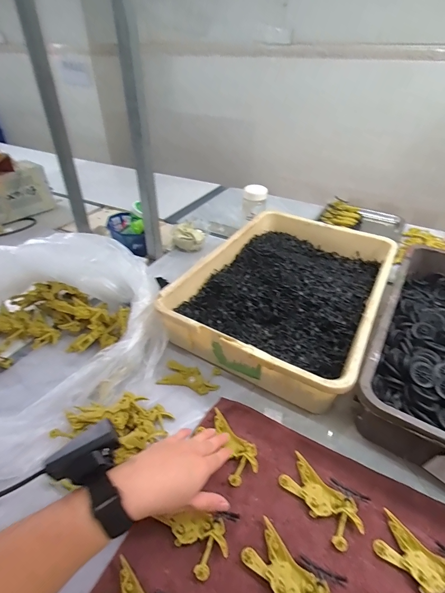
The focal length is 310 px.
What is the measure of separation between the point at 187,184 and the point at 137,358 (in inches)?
45.02

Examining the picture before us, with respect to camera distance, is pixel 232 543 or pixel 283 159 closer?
pixel 232 543

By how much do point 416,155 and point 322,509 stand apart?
2.036 meters

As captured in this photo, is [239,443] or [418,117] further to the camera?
[418,117]

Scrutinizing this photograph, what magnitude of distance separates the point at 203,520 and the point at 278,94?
1913 mm

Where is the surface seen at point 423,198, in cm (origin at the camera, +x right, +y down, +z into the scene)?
(123.5, -60.0, 192.0)

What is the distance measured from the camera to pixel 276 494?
0.405 m

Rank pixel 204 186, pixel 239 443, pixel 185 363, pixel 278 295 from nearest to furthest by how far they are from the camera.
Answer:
pixel 239 443, pixel 185 363, pixel 278 295, pixel 204 186

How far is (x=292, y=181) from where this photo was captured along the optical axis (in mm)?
2064

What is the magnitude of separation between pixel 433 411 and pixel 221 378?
320mm

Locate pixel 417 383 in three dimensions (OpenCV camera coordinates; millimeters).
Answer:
(295, 133, 473)

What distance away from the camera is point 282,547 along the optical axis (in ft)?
1.164

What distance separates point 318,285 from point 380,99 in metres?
1.563

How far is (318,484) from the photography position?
407 millimetres

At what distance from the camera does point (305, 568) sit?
1.120ft

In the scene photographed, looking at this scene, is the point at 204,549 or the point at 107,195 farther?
the point at 107,195

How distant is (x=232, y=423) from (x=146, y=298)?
0.881 feet

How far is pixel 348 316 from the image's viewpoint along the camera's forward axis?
1.999ft

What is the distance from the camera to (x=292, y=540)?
0.363 meters

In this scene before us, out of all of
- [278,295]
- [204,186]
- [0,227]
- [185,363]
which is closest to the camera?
[185,363]

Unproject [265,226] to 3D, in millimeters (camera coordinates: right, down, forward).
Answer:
(121, -197, 885)

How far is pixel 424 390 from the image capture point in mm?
468

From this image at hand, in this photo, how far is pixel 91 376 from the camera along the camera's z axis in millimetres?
494
